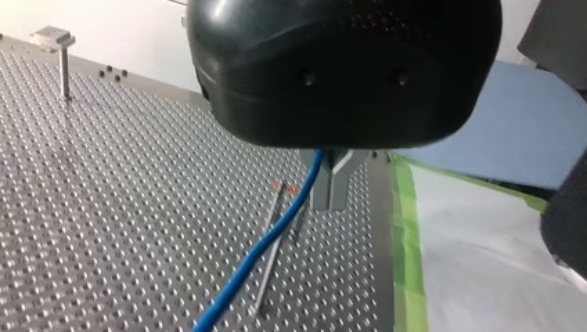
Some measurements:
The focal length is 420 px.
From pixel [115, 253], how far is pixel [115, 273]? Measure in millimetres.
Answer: Around 28 mm, point to point.
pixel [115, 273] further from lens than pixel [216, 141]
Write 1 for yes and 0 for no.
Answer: 0
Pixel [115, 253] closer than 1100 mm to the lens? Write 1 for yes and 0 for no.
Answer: 1
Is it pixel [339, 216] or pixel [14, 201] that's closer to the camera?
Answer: Pixel [14, 201] is closest.
